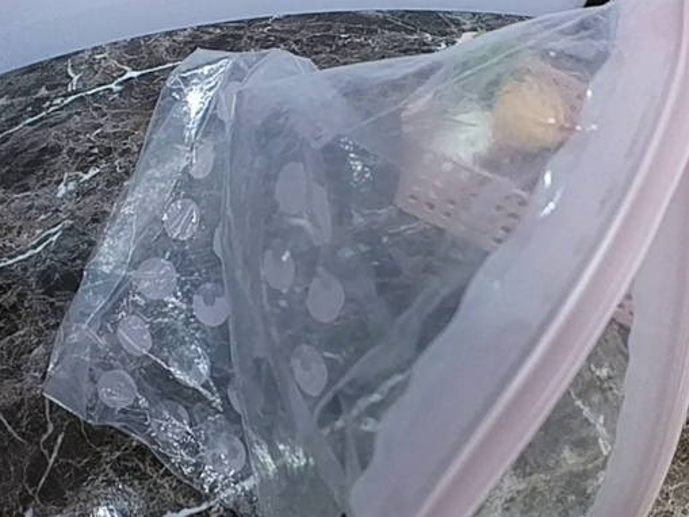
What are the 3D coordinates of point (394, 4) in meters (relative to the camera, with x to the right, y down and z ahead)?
(0.072, -0.379, 0.620)

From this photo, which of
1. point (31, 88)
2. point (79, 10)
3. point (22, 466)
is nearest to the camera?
point (22, 466)

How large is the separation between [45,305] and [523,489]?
359 mm

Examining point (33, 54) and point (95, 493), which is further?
point (33, 54)

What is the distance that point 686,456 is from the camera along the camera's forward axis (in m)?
0.288

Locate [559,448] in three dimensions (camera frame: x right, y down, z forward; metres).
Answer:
(0.152, 0.133, 0.284)

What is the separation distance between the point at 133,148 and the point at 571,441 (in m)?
0.433

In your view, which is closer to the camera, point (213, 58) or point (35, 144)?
point (35, 144)

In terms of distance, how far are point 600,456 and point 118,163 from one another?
1.503 ft

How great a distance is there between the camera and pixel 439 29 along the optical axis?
0.580 metres

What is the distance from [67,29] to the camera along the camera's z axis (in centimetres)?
46.0

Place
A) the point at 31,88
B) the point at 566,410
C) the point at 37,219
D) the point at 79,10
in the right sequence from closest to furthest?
the point at 566,410 < the point at 37,219 < the point at 31,88 < the point at 79,10

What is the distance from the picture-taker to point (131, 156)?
37.7cm

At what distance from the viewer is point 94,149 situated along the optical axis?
1.236ft

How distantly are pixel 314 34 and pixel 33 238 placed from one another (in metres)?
0.391

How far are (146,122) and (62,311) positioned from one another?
201 millimetres

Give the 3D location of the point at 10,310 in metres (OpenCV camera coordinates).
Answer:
(-0.249, 0.035, 0.283)

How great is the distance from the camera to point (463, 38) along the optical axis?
57.7 centimetres

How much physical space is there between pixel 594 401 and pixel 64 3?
26.94 inches

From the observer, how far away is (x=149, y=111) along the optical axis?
41.2 cm

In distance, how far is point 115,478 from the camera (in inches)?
9.32

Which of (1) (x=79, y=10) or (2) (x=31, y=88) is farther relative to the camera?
(1) (x=79, y=10)

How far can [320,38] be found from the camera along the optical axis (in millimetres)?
518
